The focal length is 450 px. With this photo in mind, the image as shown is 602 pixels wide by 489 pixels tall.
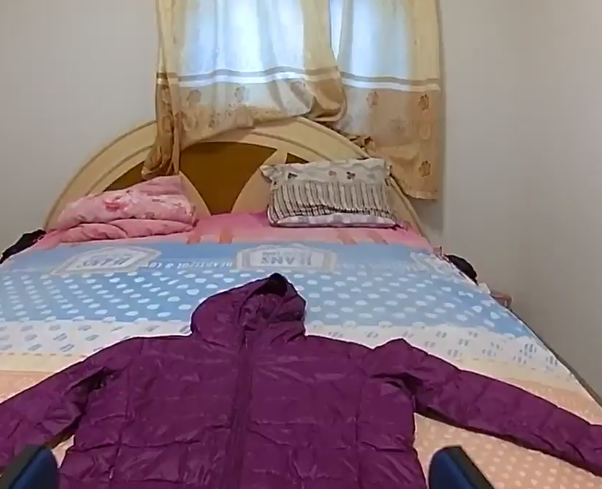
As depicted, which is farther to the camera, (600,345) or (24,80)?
(24,80)

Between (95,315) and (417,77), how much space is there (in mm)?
1755

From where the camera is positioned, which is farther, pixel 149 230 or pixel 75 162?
pixel 75 162

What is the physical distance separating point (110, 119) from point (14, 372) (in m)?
1.708

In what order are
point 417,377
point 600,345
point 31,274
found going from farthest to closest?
point 600,345
point 31,274
point 417,377

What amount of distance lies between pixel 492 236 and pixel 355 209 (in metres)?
0.792

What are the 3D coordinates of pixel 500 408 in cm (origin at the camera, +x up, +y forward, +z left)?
(-20.9, 54.0, -28.0)

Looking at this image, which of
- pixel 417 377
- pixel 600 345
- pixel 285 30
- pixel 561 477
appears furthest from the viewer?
pixel 285 30

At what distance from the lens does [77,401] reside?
491 millimetres

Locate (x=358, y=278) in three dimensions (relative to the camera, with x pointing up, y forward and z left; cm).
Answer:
(-8.8, 118.8, -15.3)

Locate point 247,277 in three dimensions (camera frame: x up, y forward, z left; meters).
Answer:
(-0.087, 1.160, 0.140)

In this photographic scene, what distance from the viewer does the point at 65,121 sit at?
202.6 cm

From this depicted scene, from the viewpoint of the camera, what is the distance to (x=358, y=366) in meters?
0.642

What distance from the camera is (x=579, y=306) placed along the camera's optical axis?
1.593 m

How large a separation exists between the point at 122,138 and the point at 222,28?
0.722 meters

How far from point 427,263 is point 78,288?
101.7 cm

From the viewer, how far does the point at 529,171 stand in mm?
1967

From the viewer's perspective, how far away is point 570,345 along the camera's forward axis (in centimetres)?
164.5

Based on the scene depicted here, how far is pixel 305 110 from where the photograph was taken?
1.989 m

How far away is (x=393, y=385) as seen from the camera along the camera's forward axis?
0.572 m

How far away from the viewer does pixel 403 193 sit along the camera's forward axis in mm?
2093

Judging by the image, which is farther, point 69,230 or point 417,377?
point 69,230

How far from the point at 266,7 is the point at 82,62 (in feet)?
3.129
